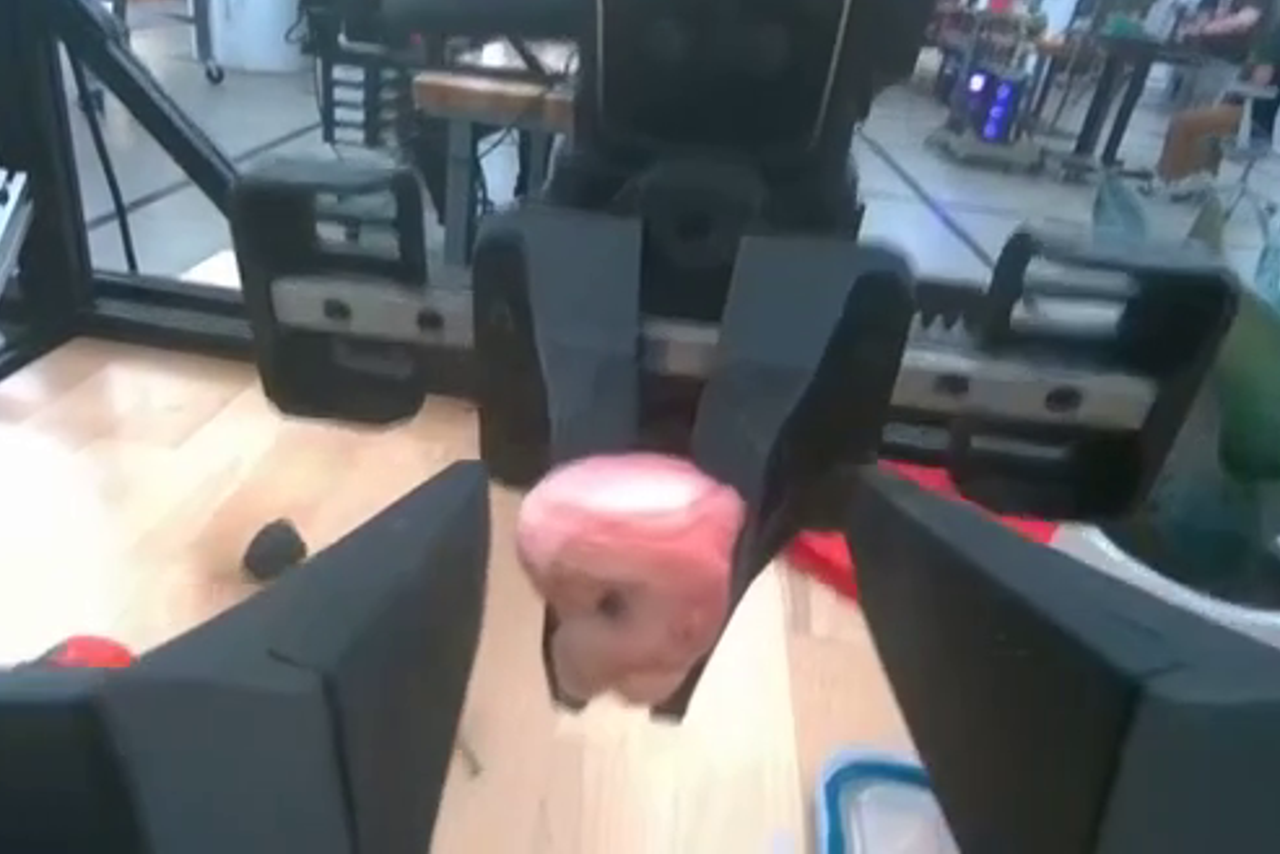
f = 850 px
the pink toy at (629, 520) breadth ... 2.3 cm.
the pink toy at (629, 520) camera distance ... 9.1 cm.
